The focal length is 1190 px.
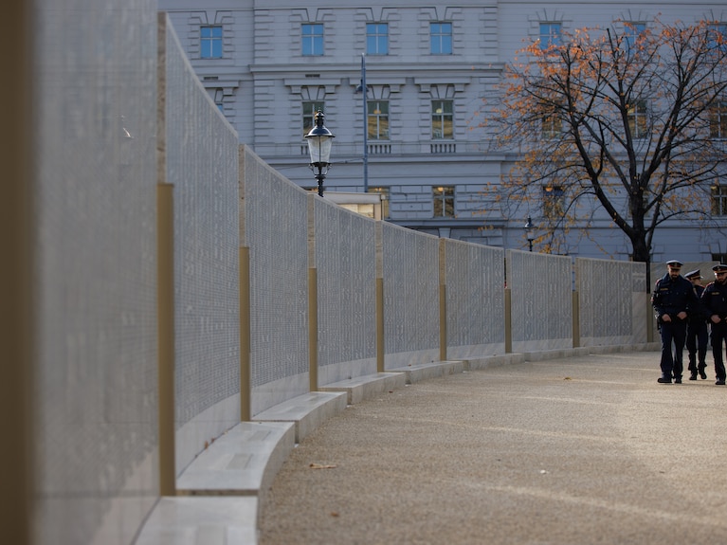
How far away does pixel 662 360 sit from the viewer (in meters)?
17.8

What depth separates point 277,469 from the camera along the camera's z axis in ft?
24.5

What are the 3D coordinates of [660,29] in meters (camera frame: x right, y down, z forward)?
(13.49, -11.03, 53.69)

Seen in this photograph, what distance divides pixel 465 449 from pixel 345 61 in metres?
44.3

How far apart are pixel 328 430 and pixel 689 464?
3291mm

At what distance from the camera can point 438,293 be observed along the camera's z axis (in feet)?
66.3

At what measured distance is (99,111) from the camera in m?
3.85

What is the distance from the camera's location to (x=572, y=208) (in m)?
52.7

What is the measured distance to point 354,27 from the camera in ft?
170

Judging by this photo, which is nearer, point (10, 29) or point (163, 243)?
point (10, 29)

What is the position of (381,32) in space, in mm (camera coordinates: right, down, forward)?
(791, -10522, 51994)

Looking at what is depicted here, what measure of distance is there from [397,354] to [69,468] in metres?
14.1

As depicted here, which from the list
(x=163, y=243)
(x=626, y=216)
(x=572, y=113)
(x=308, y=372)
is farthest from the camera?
(x=626, y=216)

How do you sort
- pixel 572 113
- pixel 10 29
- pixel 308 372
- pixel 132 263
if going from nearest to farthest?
1. pixel 10 29
2. pixel 132 263
3. pixel 308 372
4. pixel 572 113

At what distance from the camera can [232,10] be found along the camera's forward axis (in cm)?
5180

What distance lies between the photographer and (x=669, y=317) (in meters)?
18.3

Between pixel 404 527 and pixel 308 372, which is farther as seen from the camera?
pixel 308 372

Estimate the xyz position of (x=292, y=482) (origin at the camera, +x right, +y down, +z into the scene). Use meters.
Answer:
(-0.43, 1.27, 7.13)

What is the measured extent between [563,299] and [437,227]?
22969 millimetres

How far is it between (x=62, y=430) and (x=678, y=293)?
16281 millimetres

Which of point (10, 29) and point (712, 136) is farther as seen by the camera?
point (712, 136)

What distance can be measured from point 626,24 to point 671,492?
3724 cm

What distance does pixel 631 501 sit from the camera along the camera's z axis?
640cm
